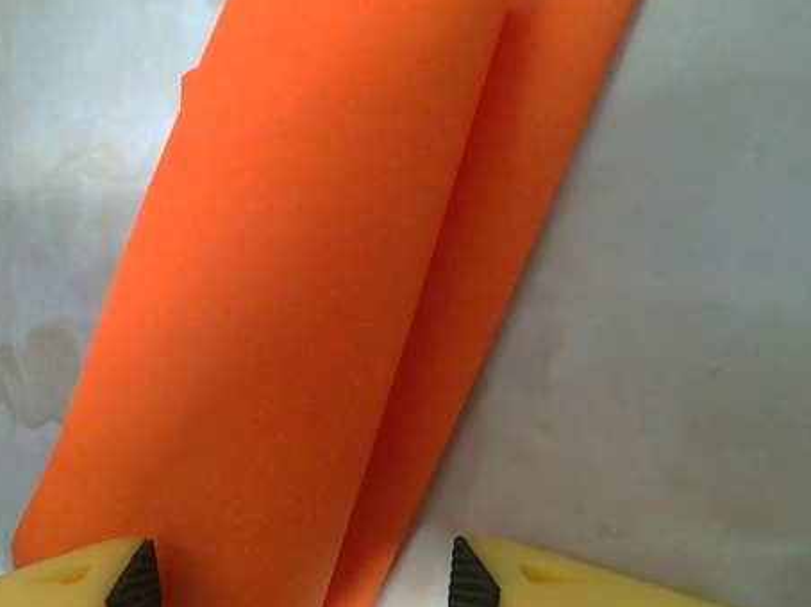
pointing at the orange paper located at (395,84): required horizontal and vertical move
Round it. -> right 1 cm, up 6 cm
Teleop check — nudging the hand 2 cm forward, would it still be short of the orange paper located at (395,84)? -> no
